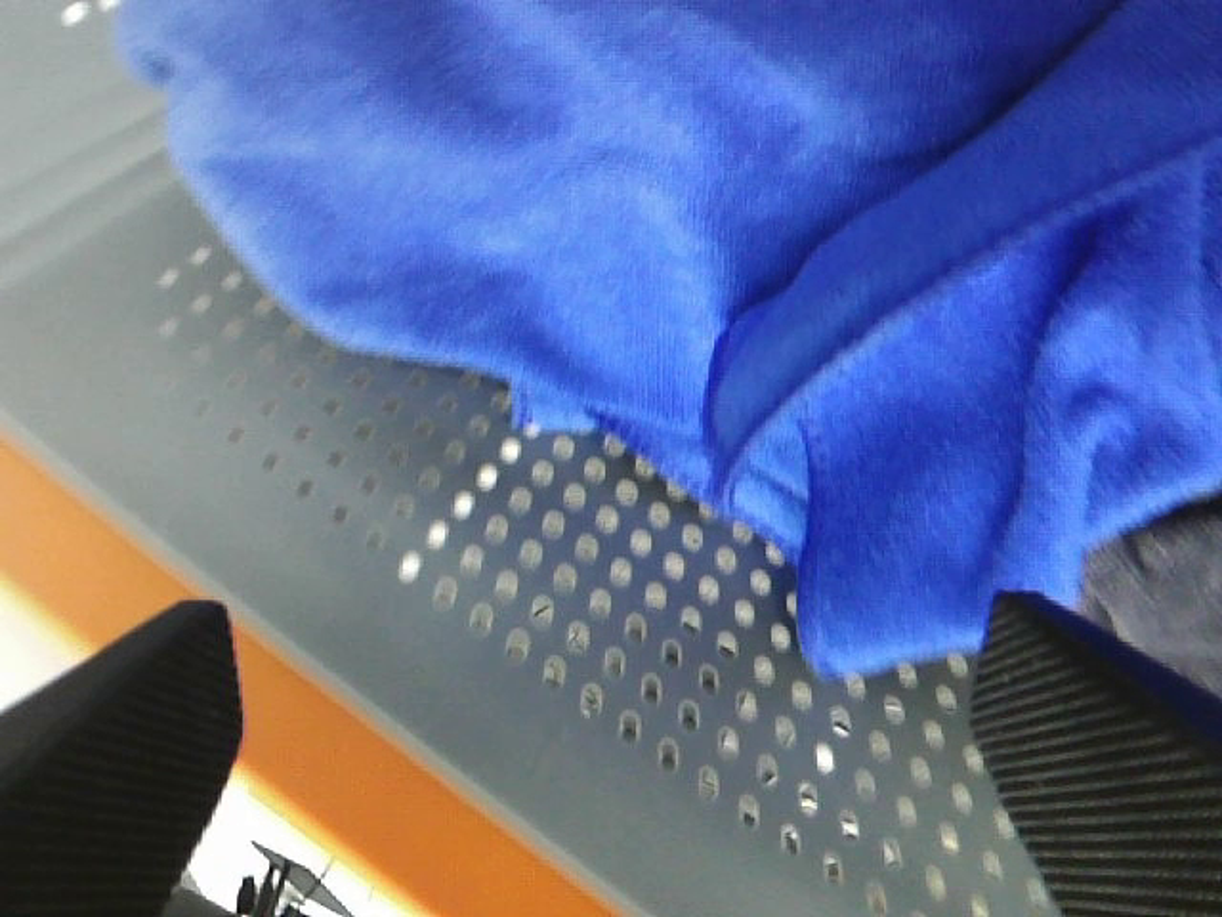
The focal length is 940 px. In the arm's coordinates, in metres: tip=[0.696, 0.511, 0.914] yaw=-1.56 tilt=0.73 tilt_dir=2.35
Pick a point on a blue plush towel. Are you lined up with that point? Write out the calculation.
Blue plush towel: at (764, 247)
Spot straight below the gripper: (808, 376)
Offset right in the image ≈ -0.026 m
Offset up in the image ≈ -0.010 m, ignoring height (the point only appears above the landing spot because of the viewpoint)
Image right, in the arm's axes = (cos(yaw), sin(yaw)) = (cos(-1.56), sin(-1.56)) = (0.011, -1.000)
Image up, in the arm's axes = (-sin(yaw), cos(yaw)) = (1.000, 0.011)
Move = offset right · image right + offset up · image up = -0.026 · (0.011, -1.000) + (-0.010) · (1.000, 0.011) = (-0.010, 0.026) m
New position = tip + move = (0.696, 0.511) + (-0.010, 0.026) = (0.686, 0.537) m
Distance to move = √((-0.010)² + 0.026²) = 0.028 m
Lined up (within 0.02 m)? 0.028 ≥ 0.02, so no
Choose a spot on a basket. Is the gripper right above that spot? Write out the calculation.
Basket: at (631, 648)
Spot straight below the gripper: (808, 376)
Offset right in the image ≈ -0.020 m
Offset up in the image ≈ -0.088 m
Image right, in the arm's axes = (cos(yaw), sin(yaw)) = (cos(-1.56), sin(-1.56)) = (0.011, -1.000)
Image up, in the arm's axes = (-sin(yaw), cos(yaw)) = (1.000, 0.011)
Move = offset right · image right + offset up · image up = -0.020 · (0.011, -1.000) + (-0.088) · (1.000, 0.011) = (-0.088, 0.019) m
New position = tip + move = (0.696, 0.511) + (-0.088, 0.019) = (0.608, 0.530) m
Distance to move = √((-0.088)² + 0.019²) = 0.090 m
Lined up (within 0.02 m)? 0.090 ≥ 0.02, so no
